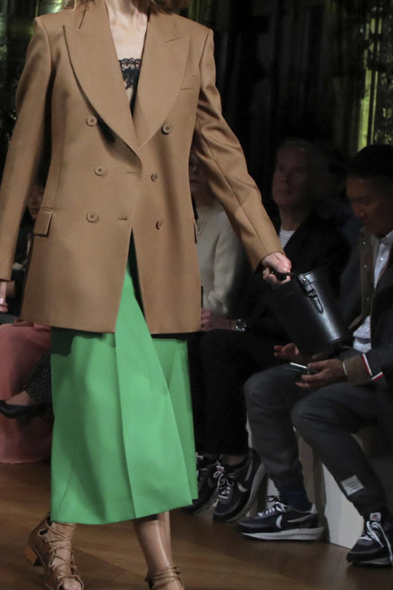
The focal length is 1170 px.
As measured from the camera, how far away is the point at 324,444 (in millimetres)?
3505

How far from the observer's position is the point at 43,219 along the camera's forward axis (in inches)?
94.9

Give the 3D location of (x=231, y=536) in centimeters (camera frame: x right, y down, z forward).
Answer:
(11, 74, 364)

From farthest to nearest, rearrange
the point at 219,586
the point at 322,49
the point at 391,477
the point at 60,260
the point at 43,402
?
the point at 322,49 > the point at 43,402 > the point at 391,477 > the point at 219,586 > the point at 60,260

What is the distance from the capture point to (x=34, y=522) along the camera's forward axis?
3.53 meters

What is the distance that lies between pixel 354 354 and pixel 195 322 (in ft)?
4.34

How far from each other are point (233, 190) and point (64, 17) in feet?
1.69

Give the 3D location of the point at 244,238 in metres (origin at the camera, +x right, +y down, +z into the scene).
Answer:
(0.10, -0.12, 2.51)

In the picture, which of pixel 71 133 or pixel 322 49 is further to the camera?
pixel 322 49

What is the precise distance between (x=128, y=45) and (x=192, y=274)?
1.66ft

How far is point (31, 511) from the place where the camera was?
3701mm

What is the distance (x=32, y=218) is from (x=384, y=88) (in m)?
2.05

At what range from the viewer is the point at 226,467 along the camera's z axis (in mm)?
3967

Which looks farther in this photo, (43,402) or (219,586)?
(43,402)

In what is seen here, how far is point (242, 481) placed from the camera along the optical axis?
3.90m

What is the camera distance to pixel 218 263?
4.31 m

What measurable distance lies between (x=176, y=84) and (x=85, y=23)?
0.24 m

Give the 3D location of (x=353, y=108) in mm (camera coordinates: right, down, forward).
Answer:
(875, -1036, 6515)

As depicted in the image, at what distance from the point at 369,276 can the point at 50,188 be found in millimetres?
1507

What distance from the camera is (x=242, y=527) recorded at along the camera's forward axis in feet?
11.9

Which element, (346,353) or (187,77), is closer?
(187,77)

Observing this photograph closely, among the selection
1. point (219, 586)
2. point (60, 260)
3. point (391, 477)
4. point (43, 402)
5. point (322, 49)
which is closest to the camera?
point (60, 260)

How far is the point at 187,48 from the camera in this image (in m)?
2.48
